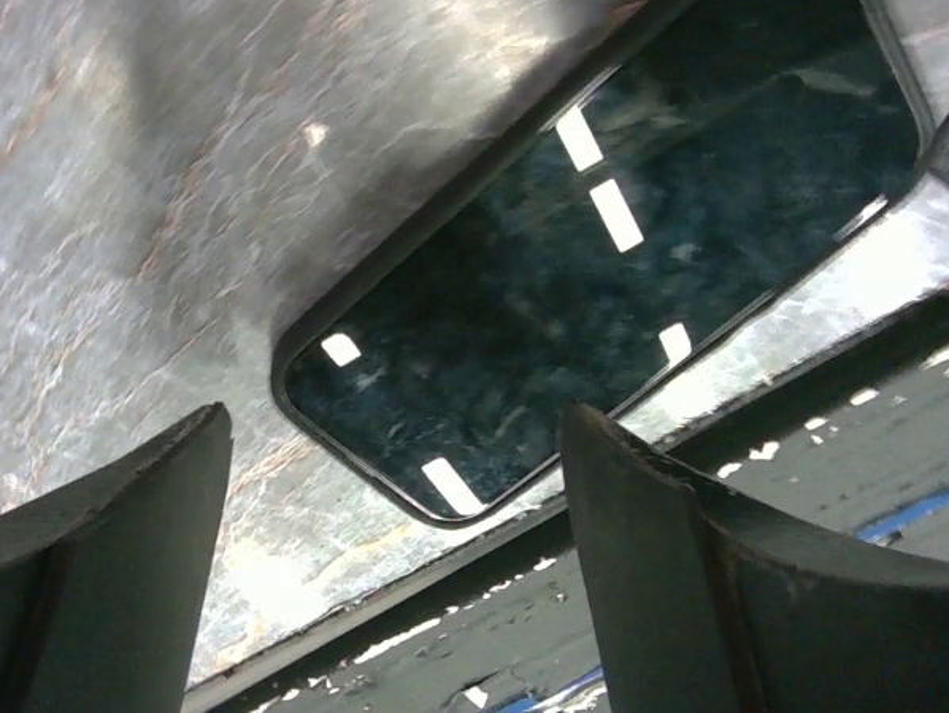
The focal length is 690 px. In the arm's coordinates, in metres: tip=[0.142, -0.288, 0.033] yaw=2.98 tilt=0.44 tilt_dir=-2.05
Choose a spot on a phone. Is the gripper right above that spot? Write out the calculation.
Phone: at (657, 208)
Going straight down, the gripper lands at: (388, 387)
Offset right in the picture ≈ 0.059 m
Offset up in the picture ≈ 0.041 m
Picture right, in the arm's axes = (cos(yaw), sin(yaw)) = (cos(2.98), sin(2.98)) = (-0.987, 0.161)
Picture up, in the arm's axes = (-sin(yaw), cos(yaw)) = (-0.161, -0.987)
Move = offset right × picture right + offset up × picture up = 0.059 × (-0.987, 0.161) + 0.041 × (-0.161, -0.987) = (-0.065, -0.031) m
Goal = tip + move = (0.142, -0.288) + (-0.065, -0.031) = (0.077, -0.319) m
Length of the move = √((-0.065)² + (-0.031)²) = 0.072 m
Lined up (within 0.02 m)? 0.072 ≥ 0.02, so no
